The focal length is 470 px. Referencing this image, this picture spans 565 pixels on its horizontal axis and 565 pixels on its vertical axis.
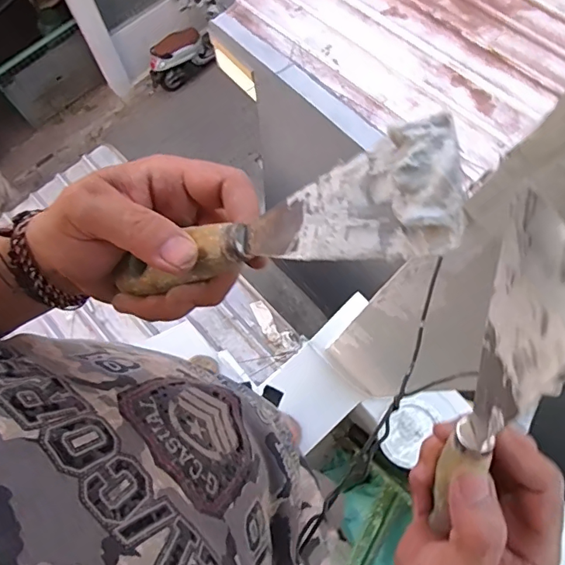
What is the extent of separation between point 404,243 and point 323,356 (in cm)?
120.8

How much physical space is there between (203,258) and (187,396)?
0.575ft

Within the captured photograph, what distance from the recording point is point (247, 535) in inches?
11.92

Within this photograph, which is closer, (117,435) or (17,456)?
(17,456)

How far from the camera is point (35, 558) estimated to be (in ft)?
0.60

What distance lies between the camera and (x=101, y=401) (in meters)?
0.28

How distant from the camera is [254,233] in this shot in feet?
0.64

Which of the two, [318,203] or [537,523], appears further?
[537,523]

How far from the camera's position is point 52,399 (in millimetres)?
253

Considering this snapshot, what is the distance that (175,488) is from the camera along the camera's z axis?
0.890 ft

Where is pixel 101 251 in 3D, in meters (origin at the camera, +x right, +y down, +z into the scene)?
(-0.086, -0.015, 0.223)

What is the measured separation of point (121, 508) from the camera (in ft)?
0.76

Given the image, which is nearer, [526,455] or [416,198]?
[416,198]

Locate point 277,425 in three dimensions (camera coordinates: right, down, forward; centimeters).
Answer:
(-0.4, 12.9, 42.2)

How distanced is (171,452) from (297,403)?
3.497 feet

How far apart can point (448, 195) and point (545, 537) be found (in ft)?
0.59

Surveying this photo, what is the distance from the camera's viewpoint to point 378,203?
157mm

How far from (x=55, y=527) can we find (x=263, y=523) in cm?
17.0

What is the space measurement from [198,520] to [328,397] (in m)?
1.06

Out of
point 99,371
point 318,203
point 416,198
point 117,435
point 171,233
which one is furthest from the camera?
point 99,371

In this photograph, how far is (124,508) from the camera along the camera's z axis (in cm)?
23.2

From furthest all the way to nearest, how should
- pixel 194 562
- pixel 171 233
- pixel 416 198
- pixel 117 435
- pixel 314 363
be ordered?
1. pixel 314 363
2. pixel 117 435
3. pixel 194 562
4. pixel 171 233
5. pixel 416 198

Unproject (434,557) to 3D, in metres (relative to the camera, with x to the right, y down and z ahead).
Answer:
(0.073, 0.132, 0.224)
